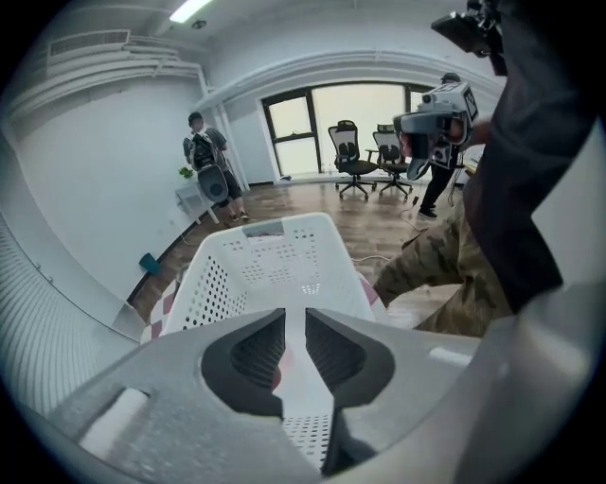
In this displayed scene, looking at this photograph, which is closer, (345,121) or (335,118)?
(345,121)

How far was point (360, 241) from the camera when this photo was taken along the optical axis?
4.712 ft

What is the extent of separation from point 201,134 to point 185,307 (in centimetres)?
187.2

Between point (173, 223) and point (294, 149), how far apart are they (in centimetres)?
271.8

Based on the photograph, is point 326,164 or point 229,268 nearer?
point 229,268

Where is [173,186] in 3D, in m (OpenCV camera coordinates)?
(-2.026, -0.902, 1.805)

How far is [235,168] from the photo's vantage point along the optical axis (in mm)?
2839

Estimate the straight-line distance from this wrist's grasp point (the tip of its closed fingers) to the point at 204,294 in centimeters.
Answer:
22.4

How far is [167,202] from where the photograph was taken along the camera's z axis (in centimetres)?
174.1

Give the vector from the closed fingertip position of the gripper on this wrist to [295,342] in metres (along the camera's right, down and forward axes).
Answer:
(-0.015, 0.186, 0.189)

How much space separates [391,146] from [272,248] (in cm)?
290.8

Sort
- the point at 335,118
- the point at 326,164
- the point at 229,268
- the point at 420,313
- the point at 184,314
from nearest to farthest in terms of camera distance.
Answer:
the point at 184,314
the point at 229,268
the point at 420,313
the point at 335,118
the point at 326,164

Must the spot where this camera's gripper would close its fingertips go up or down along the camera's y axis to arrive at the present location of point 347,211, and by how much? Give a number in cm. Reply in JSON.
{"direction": "up", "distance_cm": 47.4}

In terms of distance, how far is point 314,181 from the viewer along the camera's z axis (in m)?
2.820

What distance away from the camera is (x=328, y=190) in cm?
244.4

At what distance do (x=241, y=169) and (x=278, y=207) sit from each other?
1550 millimetres

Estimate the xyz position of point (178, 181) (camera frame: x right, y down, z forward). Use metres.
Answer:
(-1.996, -1.002, 1.867)

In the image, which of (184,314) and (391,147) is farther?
(391,147)

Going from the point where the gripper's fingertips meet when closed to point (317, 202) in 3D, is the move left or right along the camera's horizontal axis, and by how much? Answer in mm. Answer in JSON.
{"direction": "right", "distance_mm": 285}

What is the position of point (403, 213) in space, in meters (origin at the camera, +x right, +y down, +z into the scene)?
(1.421, -0.392, 1.669)

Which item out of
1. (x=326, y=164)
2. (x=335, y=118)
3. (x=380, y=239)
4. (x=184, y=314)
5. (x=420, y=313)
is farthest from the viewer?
(x=326, y=164)

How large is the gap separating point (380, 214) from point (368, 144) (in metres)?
1.677

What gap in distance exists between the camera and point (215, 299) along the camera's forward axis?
0.258 metres

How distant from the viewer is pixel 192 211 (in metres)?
2.173

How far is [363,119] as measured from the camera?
2030 mm

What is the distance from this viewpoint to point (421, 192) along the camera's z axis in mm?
1963

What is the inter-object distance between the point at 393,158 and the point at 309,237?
9.248 ft
